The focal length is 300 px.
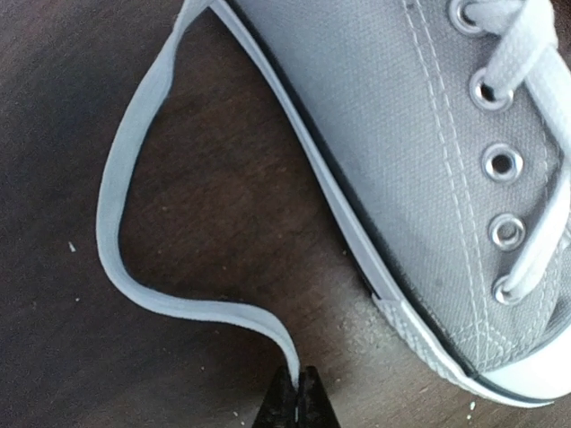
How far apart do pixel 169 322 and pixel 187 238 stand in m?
0.03

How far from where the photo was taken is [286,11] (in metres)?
0.06

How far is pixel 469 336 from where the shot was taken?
0.231 feet

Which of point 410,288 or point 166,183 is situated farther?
point 166,183

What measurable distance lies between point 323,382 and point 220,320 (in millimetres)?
47

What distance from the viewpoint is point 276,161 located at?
0.334 ft

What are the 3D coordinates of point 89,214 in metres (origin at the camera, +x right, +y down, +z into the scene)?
(-0.076, 0.000, 0.101)

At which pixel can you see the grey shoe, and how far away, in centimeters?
(402,134), 6.1 centimeters

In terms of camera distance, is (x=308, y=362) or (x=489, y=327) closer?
(x=489, y=327)

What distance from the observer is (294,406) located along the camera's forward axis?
2.84 inches

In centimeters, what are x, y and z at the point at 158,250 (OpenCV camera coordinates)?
(-4.6, 1.3, 10.2)

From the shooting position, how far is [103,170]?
0.10 m

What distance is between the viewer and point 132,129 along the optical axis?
0.329 ft

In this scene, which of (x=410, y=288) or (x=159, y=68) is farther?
(x=159, y=68)

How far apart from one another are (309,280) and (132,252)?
0.07 m

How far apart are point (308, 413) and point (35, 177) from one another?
0.448 feet

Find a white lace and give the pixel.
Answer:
(113, 196)

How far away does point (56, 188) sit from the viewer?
10.0cm

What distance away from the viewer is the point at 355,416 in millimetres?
105
